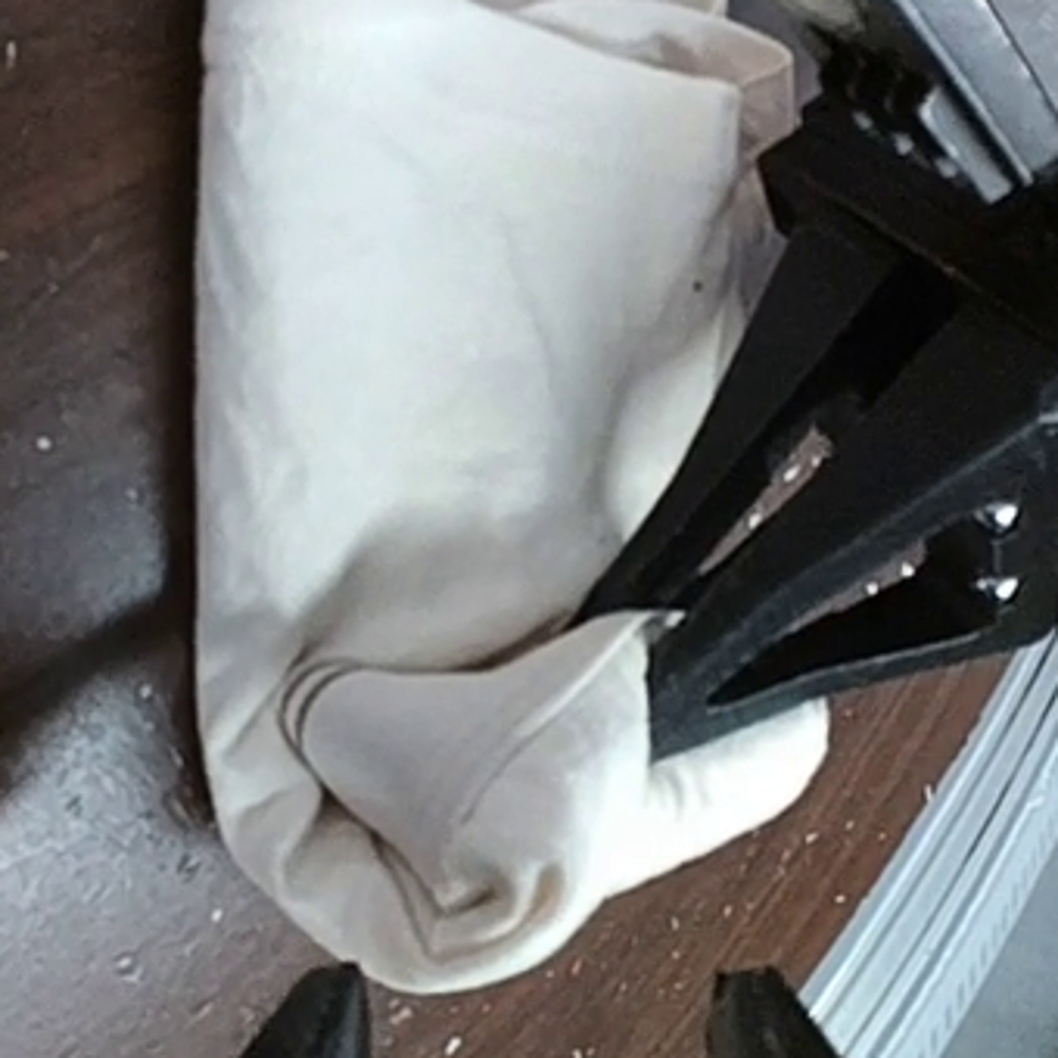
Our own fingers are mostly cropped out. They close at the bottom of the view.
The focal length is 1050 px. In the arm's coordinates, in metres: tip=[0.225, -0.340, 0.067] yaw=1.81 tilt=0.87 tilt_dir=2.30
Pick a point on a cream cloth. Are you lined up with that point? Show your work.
Cream cloth: at (483, 244)
Spot straight below the gripper: (292, 869)
Gap right in the picture ≈ 0.034 m
Gap up in the picture ≈ 0.081 m
Picture right, in the arm's axes = (cos(yaw), sin(yaw)) = (cos(1.81), sin(1.81)) = (-0.237, 0.972)
Picture up, in the arm's axes = (-sin(yaw), cos(yaw)) = (-0.972, -0.237)
Move = gap right × picture right + gap up × picture up = 0.034 × (-0.237, 0.972) + 0.081 × (-0.972, -0.237) = (-0.087, 0.014) m
New position = tip + move = (0.225, -0.340) + (-0.087, 0.014) = (0.138, -0.326) m
Distance to move = √((-0.087)² + 0.014²) = 0.088 m
Lined up (within 0.02 m)? 0.088 ≥ 0.02, so no
